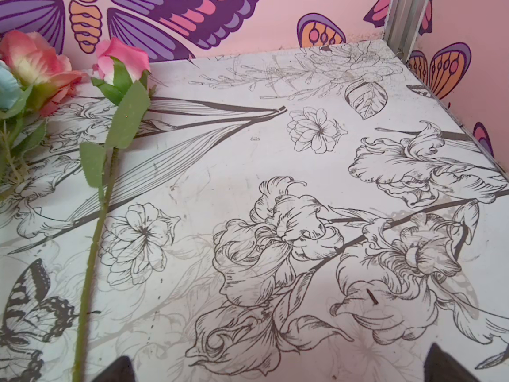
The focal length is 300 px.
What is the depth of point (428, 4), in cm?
39.1
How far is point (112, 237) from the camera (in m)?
0.213
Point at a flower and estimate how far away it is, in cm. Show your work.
Pixel: (316, 132)
Opposite edges: (287, 127), (343, 134)
Size in the image = √((343 - 287)² + (134 - 127)²) = 56 px
True size ≈ 5.4 cm
Distance = focal length × true size / size in the image = 300 × 5.4 / 56 = 28.9 cm
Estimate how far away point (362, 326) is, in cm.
17.7
